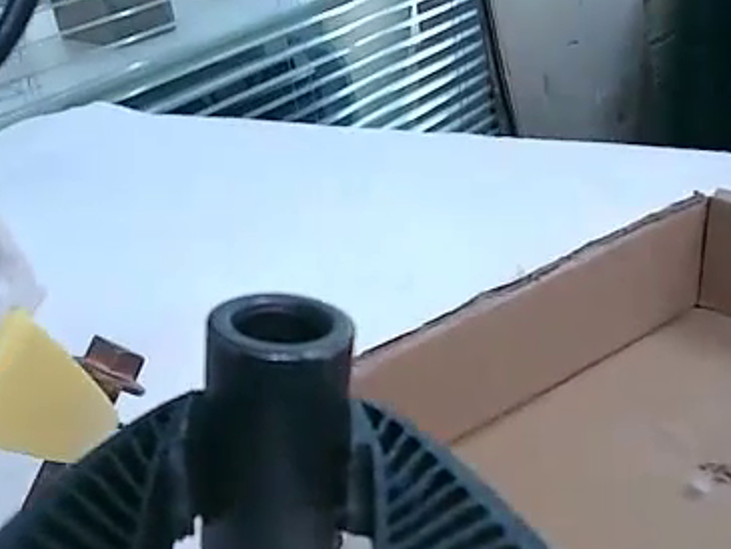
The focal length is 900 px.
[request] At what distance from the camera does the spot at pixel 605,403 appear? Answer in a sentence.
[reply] I'd say 11.4 inches.
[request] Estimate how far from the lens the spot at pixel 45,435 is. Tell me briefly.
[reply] Maybe 6.6 inches.
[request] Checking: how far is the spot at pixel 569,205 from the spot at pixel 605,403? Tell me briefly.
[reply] Close to 7.4 inches.
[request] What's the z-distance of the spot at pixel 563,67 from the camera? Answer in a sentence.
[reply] The spot at pixel 563,67 sits about 53.9 inches away.
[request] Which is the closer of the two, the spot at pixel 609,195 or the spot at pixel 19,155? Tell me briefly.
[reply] Looks like the spot at pixel 609,195.
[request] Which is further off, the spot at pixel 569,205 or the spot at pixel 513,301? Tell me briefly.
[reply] Farther: the spot at pixel 569,205
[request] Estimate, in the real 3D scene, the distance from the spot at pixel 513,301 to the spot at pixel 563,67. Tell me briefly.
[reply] Roughly 46.2 inches in a straight line.
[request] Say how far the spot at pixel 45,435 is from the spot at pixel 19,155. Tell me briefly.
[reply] roughly 22.7 inches
